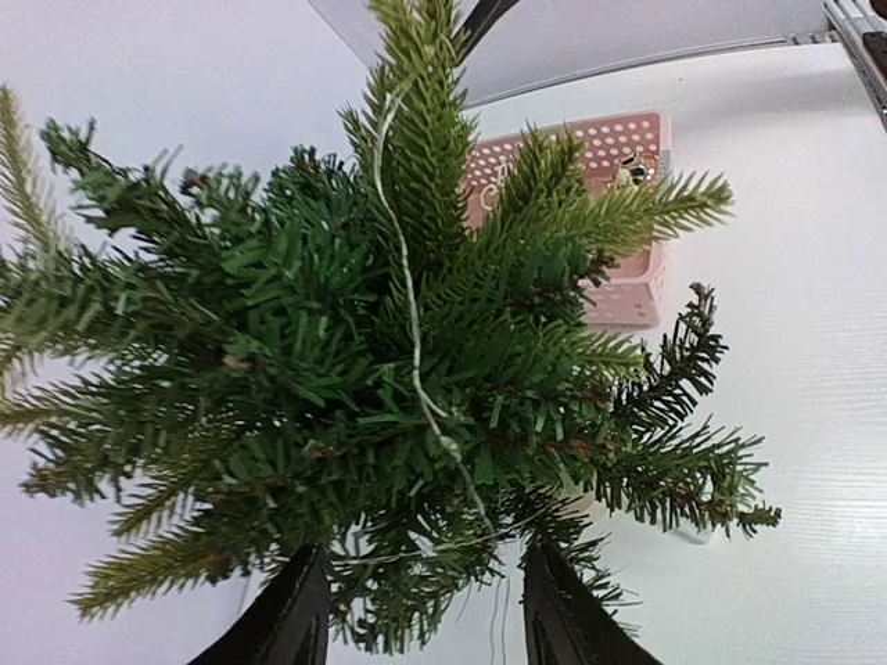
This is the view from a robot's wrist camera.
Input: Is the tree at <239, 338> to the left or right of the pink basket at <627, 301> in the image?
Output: left
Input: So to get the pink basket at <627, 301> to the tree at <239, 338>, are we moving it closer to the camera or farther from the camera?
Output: closer
